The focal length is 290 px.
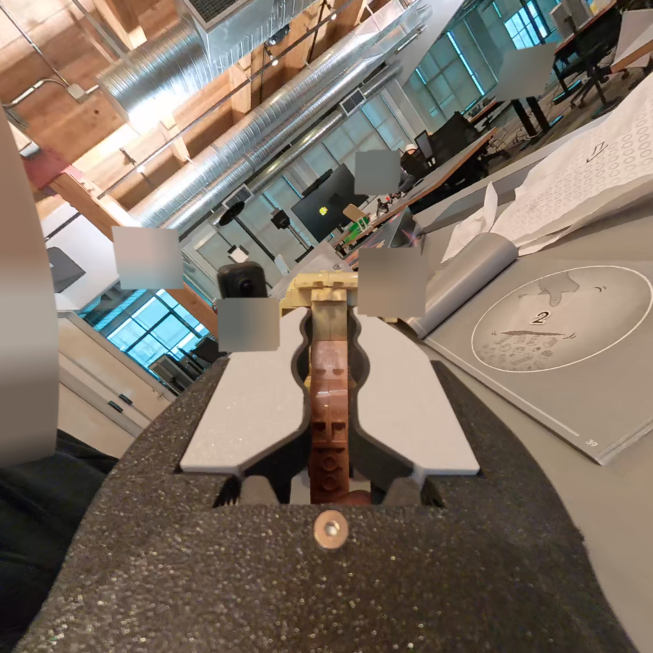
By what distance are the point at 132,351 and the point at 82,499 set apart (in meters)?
5.321

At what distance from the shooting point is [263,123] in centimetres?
462.3

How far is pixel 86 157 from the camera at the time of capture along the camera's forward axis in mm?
2925

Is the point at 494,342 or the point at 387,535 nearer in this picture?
the point at 387,535

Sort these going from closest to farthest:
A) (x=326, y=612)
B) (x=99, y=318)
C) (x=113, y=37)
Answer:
(x=326, y=612) → (x=113, y=37) → (x=99, y=318)

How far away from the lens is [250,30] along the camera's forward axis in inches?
96.44

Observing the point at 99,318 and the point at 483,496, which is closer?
the point at 483,496

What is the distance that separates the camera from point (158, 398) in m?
3.754

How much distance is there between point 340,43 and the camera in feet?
15.156

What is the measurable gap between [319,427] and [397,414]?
4.7 centimetres

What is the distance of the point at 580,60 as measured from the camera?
2.968 meters

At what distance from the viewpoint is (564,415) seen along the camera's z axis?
0.146 metres

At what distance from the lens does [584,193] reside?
251 mm

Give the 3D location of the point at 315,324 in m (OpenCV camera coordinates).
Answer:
(-0.005, 0.000, 0.124)

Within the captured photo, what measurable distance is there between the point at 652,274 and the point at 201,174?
524.3 centimetres

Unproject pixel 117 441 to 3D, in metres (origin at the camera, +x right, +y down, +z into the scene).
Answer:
(-1.866, 1.043, 2.559)

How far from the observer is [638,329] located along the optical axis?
154 millimetres

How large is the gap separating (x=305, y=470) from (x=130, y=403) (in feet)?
11.650

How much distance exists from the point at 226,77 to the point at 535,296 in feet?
17.182

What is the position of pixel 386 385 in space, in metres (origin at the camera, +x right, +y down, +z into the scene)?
(0.018, 0.018, 0.084)

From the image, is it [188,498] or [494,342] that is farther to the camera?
[494,342]

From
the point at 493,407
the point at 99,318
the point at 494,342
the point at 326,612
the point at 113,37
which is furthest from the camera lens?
the point at 99,318

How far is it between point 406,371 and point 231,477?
5.7 cm
